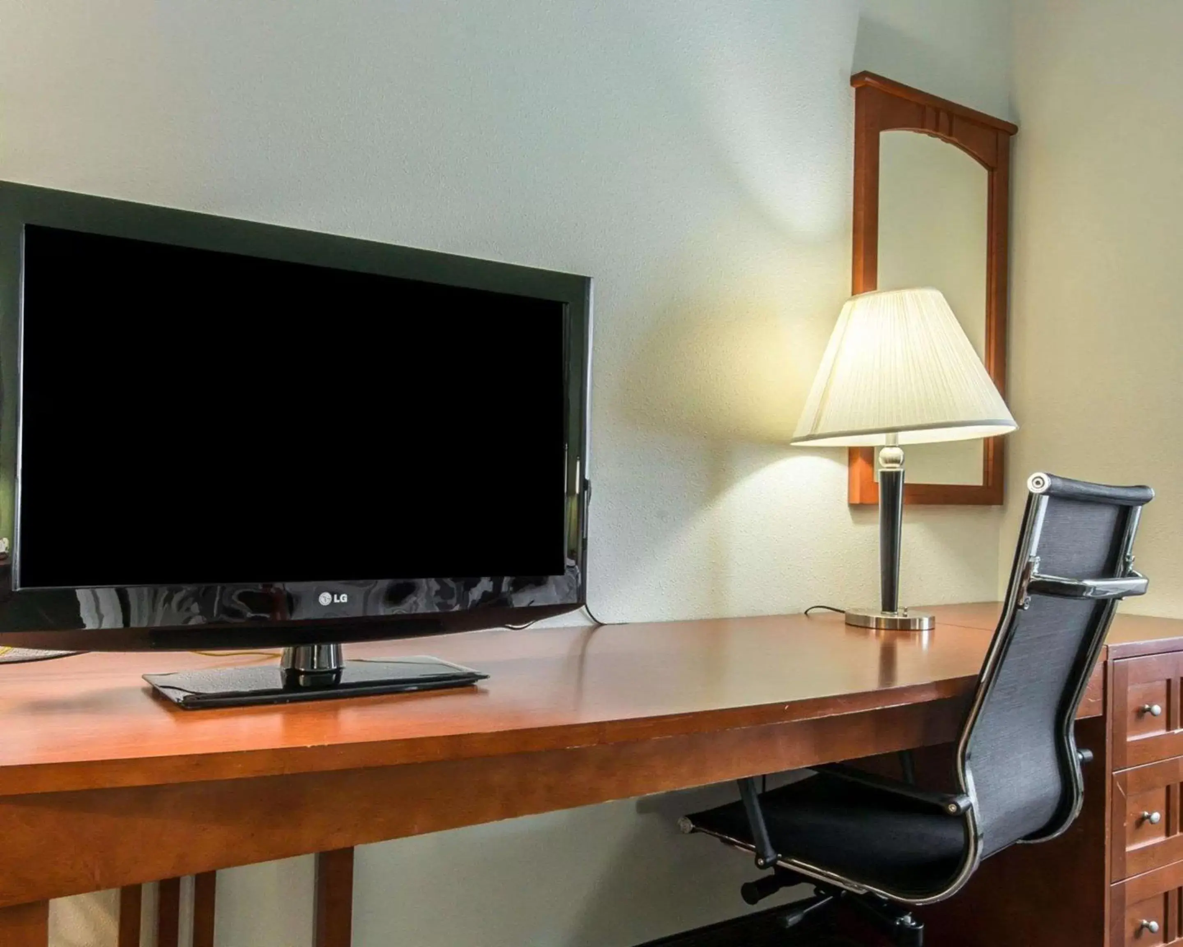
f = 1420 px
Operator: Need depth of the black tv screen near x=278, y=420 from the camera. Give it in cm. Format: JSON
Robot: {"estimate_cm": 185.3}
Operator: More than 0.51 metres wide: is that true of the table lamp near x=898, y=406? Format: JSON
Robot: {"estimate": false}
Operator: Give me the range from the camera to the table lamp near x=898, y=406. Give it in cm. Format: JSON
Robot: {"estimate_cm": 250.3}
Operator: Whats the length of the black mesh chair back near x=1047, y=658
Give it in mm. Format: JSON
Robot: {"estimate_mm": 566}
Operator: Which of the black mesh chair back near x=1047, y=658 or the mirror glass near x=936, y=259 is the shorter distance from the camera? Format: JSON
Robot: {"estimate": "black mesh chair back"}
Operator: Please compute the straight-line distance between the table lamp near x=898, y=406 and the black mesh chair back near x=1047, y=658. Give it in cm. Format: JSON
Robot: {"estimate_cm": 56.1}
